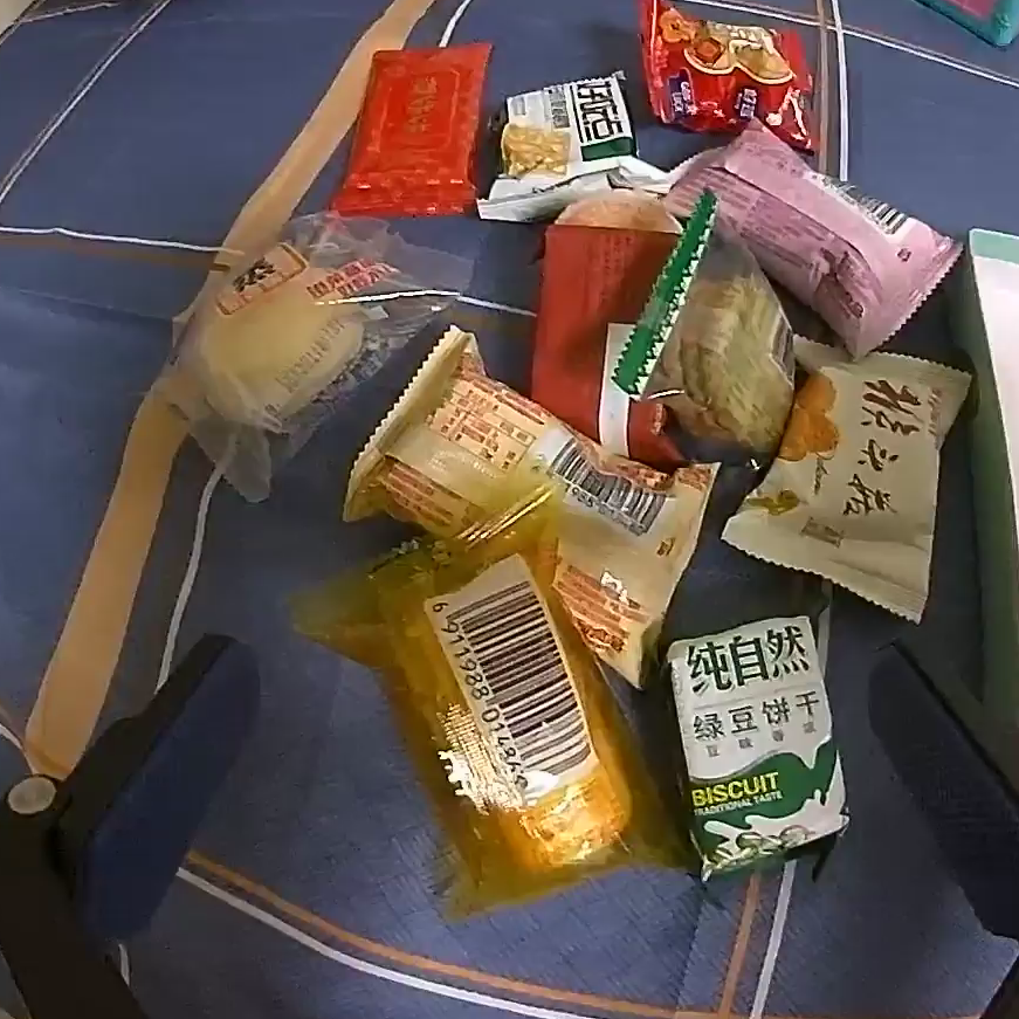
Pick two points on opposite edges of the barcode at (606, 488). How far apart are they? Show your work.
True size ≈ 3.1 cm
Edges: (555, 458), (658, 518)
Size in pixels = √((658 − 555)² + (518 − 458)²) = 119 px
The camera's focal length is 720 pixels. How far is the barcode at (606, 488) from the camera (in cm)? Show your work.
Distance from the camera = focal length × true size ÷ size in pixels = 720 × 3.1 ÷ 119 = 18.8 cm
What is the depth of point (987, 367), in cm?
20.5
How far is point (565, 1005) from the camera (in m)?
0.153
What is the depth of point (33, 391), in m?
0.243
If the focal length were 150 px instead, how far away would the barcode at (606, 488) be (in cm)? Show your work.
Distance from the camera = focal length × true size ÷ size in pixels = 150 × 3.1 ÷ 119 = 3.9 cm
